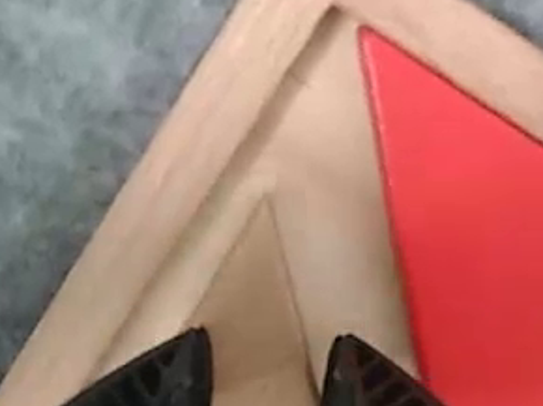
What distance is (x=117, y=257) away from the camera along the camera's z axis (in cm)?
12.2

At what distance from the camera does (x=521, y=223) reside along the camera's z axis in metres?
0.120

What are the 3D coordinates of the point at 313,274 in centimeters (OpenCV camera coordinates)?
(0.6, 1.0, 12.5)

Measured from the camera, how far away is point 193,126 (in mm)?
117

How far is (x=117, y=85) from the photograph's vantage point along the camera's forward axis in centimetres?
11.8

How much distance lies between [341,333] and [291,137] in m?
0.031

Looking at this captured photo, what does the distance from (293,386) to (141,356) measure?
27 mm

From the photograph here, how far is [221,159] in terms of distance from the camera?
4.65 inches

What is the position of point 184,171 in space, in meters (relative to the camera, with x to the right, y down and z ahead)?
(-0.012, -0.004, 0.118)

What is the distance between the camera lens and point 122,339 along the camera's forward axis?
0.127 m

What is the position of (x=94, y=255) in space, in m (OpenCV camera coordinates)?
(-0.026, 0.008, 0.122)

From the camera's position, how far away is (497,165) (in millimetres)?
118

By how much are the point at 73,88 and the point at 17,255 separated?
0.086 feet

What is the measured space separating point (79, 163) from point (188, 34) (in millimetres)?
24

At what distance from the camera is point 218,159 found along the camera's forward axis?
0.388 ft

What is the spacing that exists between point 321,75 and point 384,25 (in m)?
0.011

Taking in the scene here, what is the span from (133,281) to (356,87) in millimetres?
42

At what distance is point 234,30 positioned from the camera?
0.113 meters
